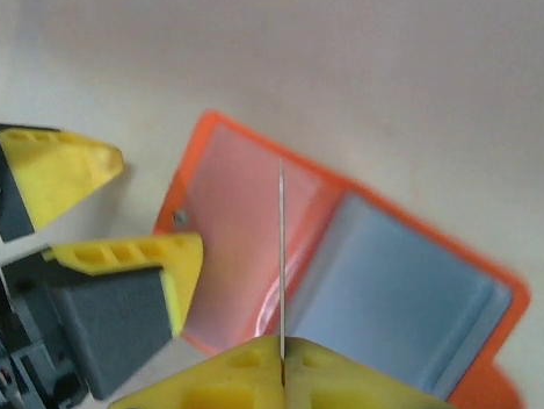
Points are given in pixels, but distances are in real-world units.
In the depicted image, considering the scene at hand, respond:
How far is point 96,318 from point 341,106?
0.13 meters

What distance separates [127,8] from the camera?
28.0 centimetres

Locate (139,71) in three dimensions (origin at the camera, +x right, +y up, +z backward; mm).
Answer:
(-79, 79, -270)

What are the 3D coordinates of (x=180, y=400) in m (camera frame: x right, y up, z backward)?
(-0.014, -0.029, -0.068)

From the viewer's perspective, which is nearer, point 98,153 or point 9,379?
point 9,379

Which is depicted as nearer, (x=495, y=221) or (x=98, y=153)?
(x=495, y=221)

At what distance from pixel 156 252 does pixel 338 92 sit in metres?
0.10

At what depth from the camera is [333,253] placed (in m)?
0.19

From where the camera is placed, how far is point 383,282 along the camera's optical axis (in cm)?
17.8

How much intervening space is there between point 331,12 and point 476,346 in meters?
0.15

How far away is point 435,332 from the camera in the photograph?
16.5 centimetres

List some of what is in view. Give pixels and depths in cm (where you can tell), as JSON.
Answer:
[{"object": "thin dark credit card", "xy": [282, 256]}, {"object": "open holder", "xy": [256, 232], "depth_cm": 21.6}]

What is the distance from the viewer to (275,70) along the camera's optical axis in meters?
0.21

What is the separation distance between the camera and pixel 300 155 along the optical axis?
8.01 inches

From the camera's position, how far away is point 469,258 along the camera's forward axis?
16.1 cm

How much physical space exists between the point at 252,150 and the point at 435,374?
124mm

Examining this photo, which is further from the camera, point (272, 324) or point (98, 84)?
point (98, 84)

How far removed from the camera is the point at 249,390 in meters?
0.07
